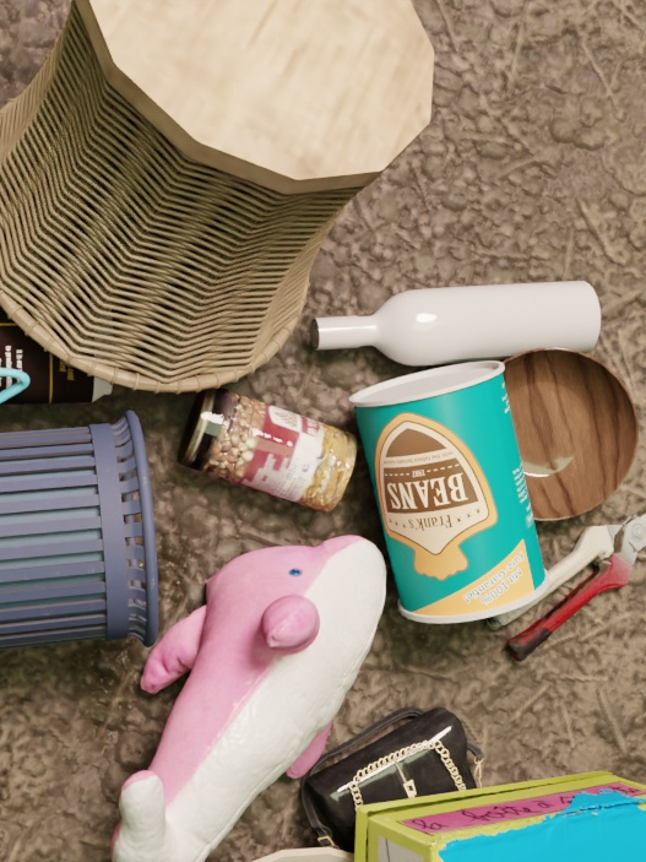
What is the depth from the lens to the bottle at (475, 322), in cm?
76.8
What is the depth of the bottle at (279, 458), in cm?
73.2
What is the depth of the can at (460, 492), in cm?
72.5
